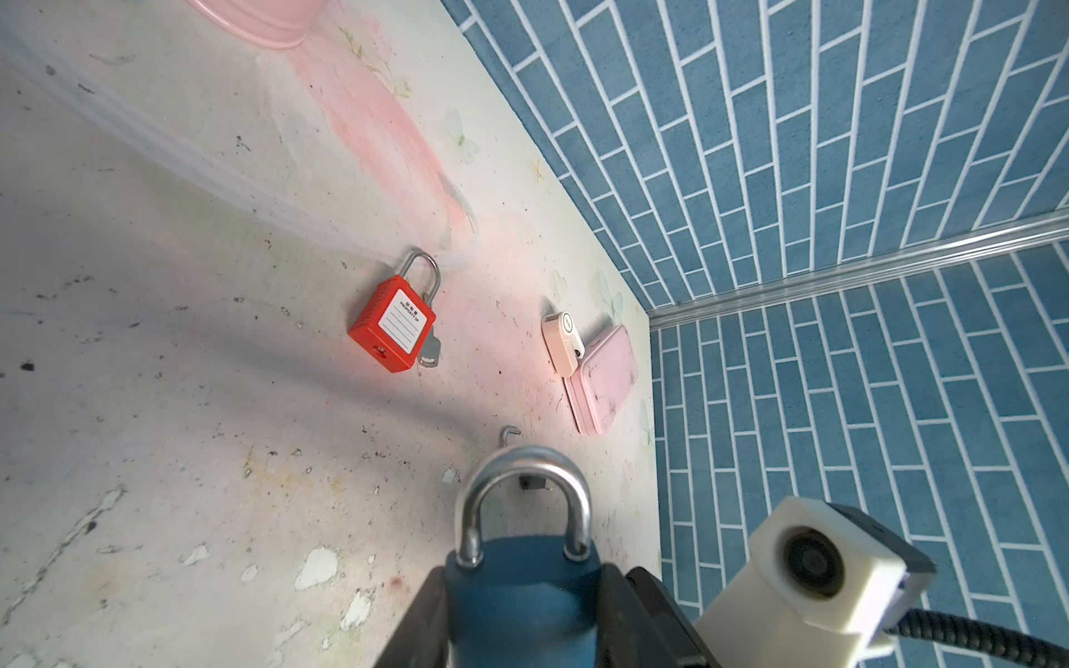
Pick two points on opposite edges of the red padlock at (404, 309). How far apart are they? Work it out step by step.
Actual size ~ 4.1 cm
Endpoints: (375, 290), (431, 326)
Size in pixels = sqrt((431 - 375)**2 + (326 - 290)**2) = 67 px
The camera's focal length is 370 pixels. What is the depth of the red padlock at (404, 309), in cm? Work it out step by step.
Distance from the camera = focal length * actual size / size in pixels = 370 * 4.1 / 67 = 22.6 cm
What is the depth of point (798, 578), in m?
0.13
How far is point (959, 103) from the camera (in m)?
0.43
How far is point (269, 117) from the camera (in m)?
0.21
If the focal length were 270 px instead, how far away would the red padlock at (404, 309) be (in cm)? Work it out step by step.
Distance from the camera = focal length * actual size / size in pixels = 270 * 4.1 / 67 = 16.5 cm
